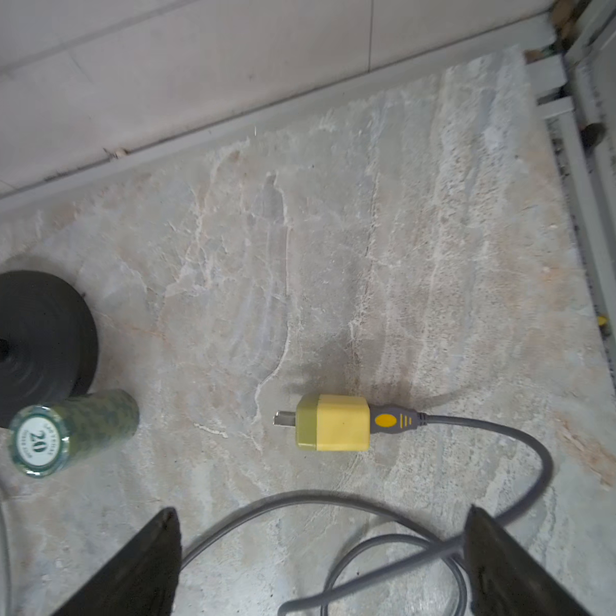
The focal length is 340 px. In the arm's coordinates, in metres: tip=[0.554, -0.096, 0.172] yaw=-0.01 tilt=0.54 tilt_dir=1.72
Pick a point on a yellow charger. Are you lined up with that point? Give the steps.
Yellow charger: at (334, 423)
Spot straight below the gripper: (335, 430)
Error right in the picture ≈ 0.000 m
Error up in the picture ≈ 0.004 m
Picture right, in the arm's axes = (cos(yaw), sin(yaw)) = (cos(-0.01), sin(-0.01)) = (1.000, -0.010)
Picture up, in the arm's axes = (-sin(yaw), cos(yaw)) = (0.010, 1.000)
Move = error right · picture right + error up · picture up = 0.000 · (1.000, -0.010) + 0.004 · (0.010, 1.000) = (0.000, 0.004) m
Target = tip + move = (0.554, -0.096) + (0.000, 0.004) = (0.554, -0.092) m
Length of the move = √(0.000² + 0.004²) = 0.004 m
Lined up (within 0.02 m)? 0.004 < 0.02, so yes
